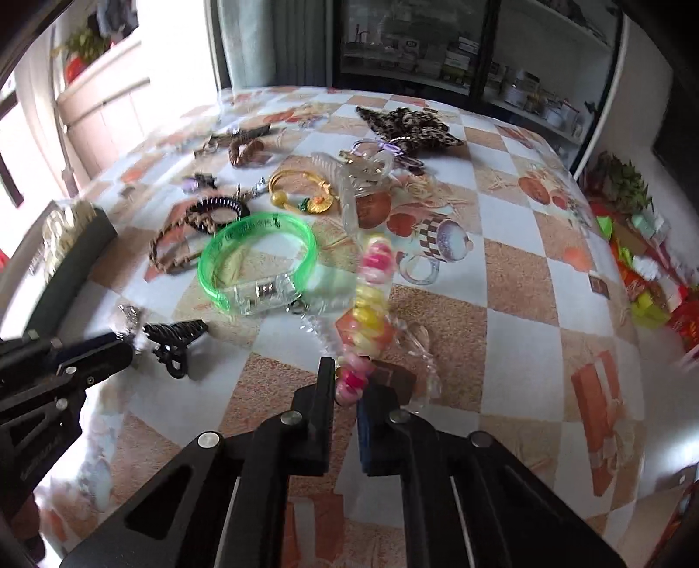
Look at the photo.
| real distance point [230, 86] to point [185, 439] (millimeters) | 739 |
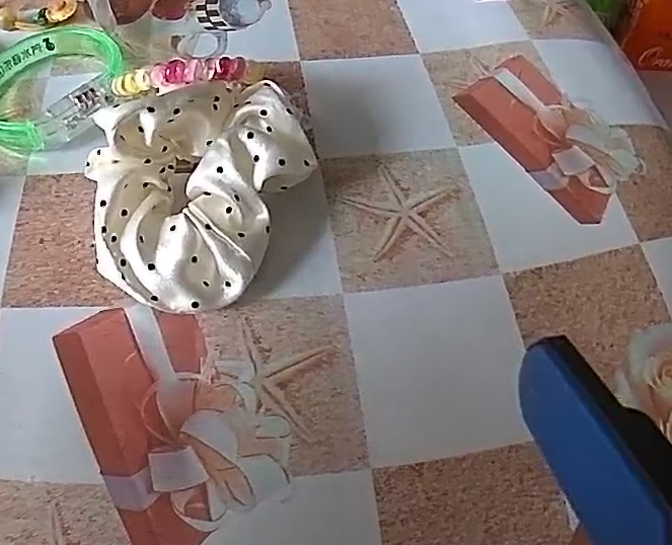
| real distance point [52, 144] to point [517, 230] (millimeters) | 202 |
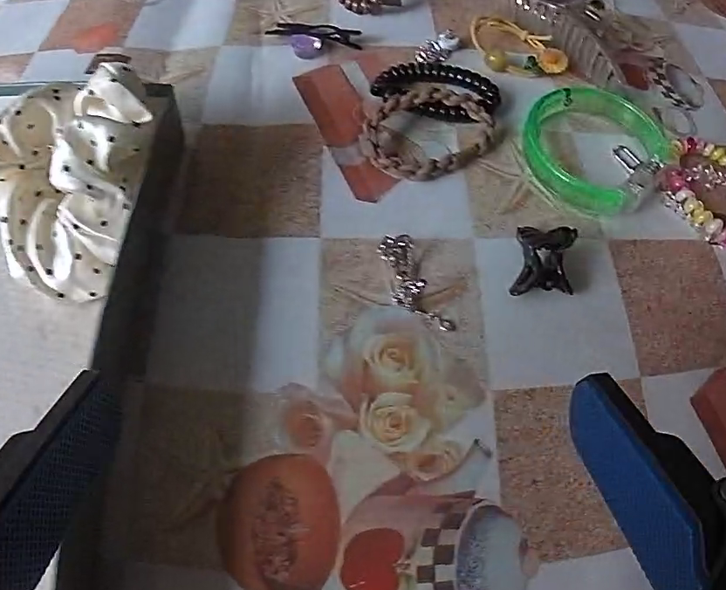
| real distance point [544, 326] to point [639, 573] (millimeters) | 107 |
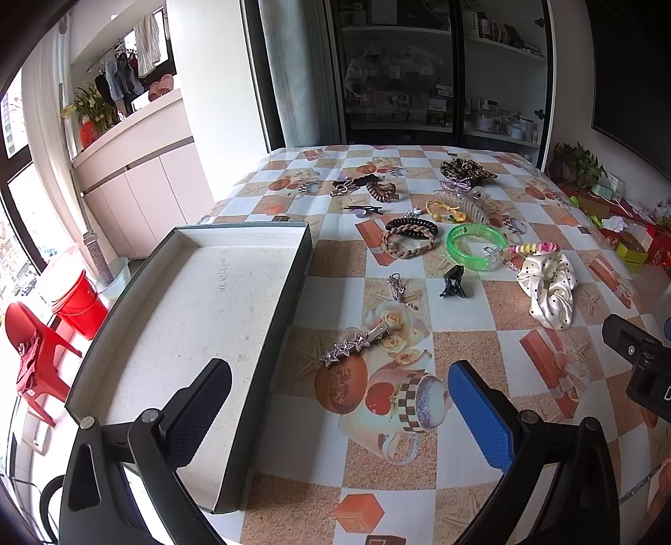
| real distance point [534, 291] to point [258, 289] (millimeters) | 283 |
